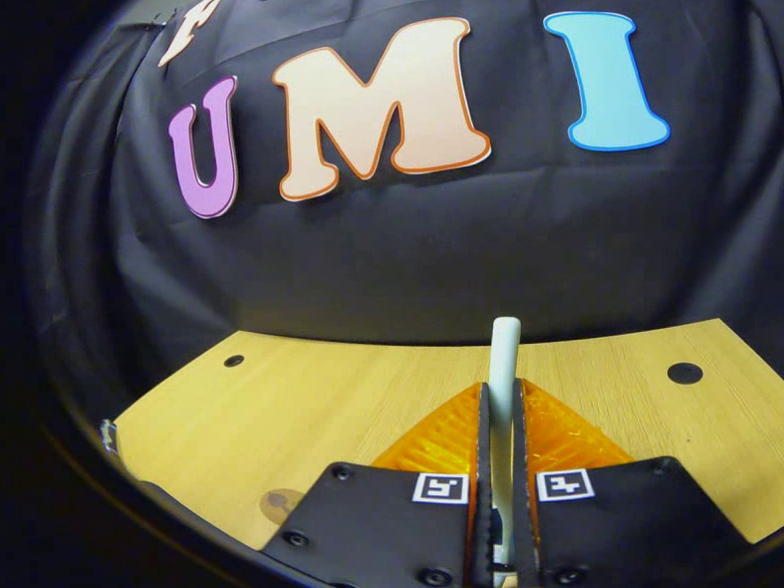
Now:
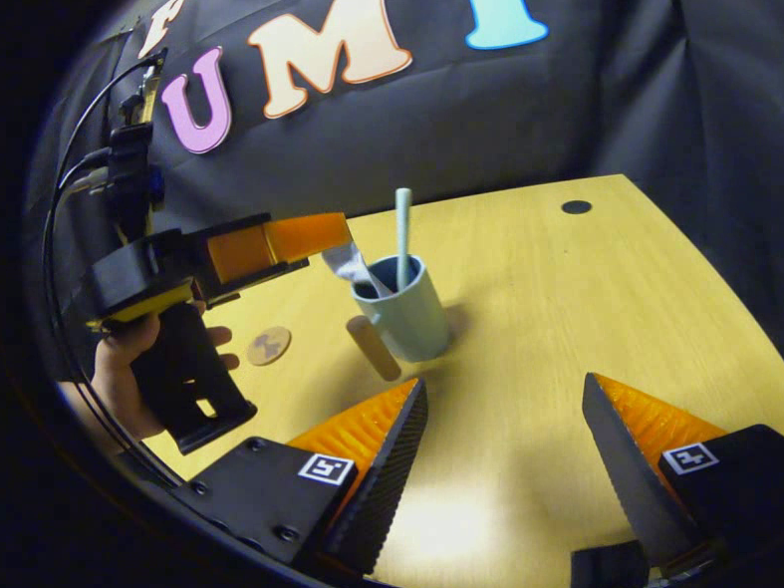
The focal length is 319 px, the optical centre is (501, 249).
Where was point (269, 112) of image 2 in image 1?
[286, 190]
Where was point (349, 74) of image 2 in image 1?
[400, 157]
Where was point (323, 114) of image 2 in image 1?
[358, 209]
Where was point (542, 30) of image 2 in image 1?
[663, 130]
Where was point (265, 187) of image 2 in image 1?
[273, 284]
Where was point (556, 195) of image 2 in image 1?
[654, 353]
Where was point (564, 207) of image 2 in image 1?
[670, 373]
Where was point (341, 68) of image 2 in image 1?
[390, 145]
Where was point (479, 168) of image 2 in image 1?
[561, 311]
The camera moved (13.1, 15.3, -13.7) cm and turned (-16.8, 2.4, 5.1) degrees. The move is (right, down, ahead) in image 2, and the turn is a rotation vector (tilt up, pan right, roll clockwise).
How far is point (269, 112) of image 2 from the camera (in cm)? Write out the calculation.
In image 1: (286, 190)
Lens distortion: too large to triangulate
Depth by eye ≈ 54.9 cm
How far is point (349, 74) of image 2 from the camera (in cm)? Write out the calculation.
In image 1: (400, 157)
Lens distortion: too large to triangulate
Depth by eye ≈ 53.5 cm
